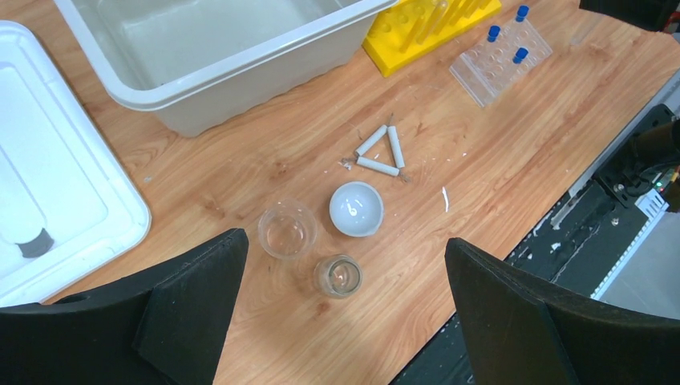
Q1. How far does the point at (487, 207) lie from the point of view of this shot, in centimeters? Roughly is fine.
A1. It's roughly 47 cm from the lens.

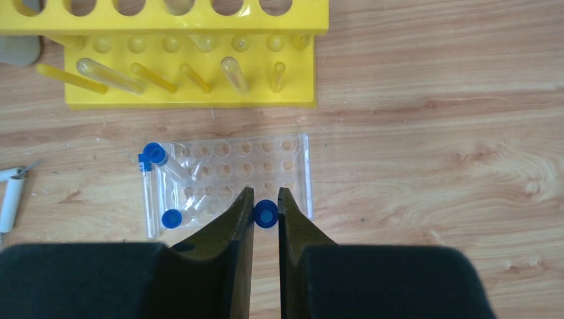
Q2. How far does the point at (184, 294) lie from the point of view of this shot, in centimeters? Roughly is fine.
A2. It's roughly 5 cm from the lens.

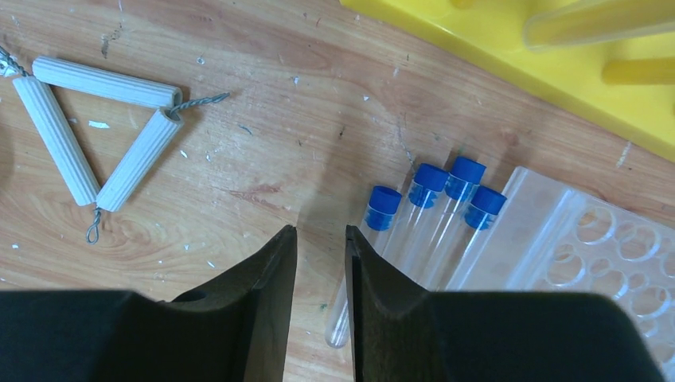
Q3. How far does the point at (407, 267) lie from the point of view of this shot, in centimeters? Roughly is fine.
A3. It's roughly 16 cm from the lens.

